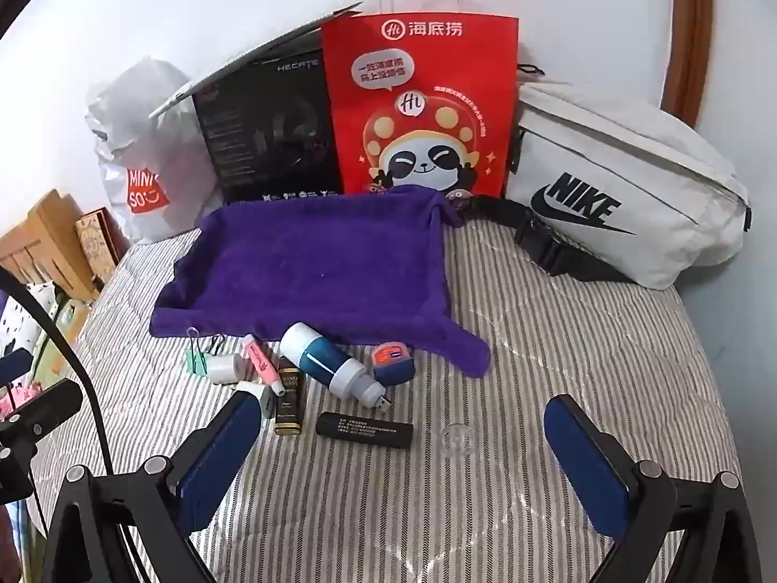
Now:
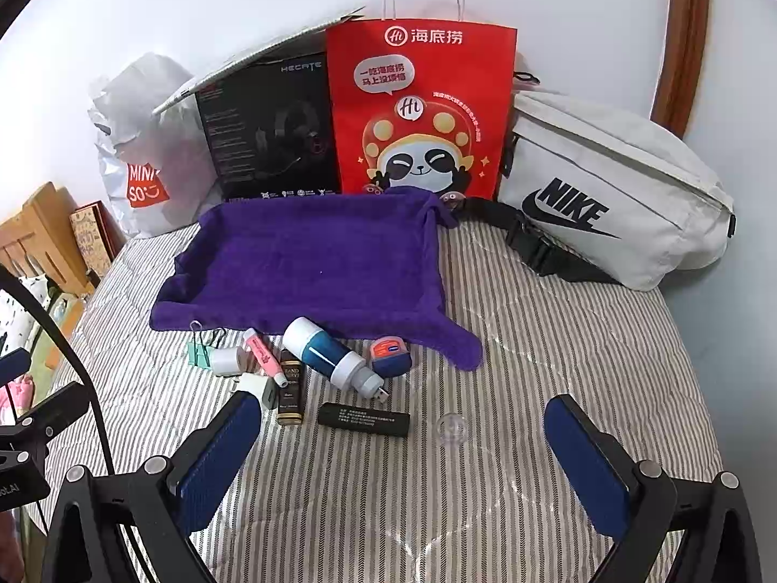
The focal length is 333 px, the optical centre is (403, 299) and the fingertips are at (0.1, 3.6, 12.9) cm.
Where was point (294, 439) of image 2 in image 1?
[291, 450]
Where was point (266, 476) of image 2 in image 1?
[263, 487]
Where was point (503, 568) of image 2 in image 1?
out of view
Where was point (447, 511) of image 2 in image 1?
[450, 527]
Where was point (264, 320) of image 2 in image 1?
[262, 325]
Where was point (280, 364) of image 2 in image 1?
[278, 371]
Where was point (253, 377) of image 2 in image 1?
[251, 385]
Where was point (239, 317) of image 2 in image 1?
[238, 322]
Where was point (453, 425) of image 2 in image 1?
[459, 436]
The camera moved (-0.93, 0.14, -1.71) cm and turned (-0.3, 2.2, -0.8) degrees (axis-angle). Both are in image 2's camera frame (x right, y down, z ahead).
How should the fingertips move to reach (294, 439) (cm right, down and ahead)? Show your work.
Match in image 1: (291, 450)
Lens distortion: too large to triangulate
Estimated depth ~ 26.6 cm
Right of the camera ~ -9.8 cm
Down from the camera ~ 12.5 cm
Offset = (right, down, depth) - fingertips = (-9.8, 12.5, 26.6) - (0.1, 3.6, 12.9) = (-9.9, 8.9, 13.7) cm
Would the fingertips close on that exact spot? no
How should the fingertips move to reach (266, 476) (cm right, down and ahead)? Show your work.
Match in image 1: (263, 487)
Lens distortion: too large to triangulate
Estimated depth ~ 24.0 cm
Right of the camera ~ -11.9 cm
Down from the camera ~ 15.2 cm
Offset = (right, down, depth) - fingertips = (-11.9, 15.2, 24.0) - (0.1, 3.6, 12.9) = (-12.0, 11.6, 11.1) cm
Would the fingertips close on that exact spot? no
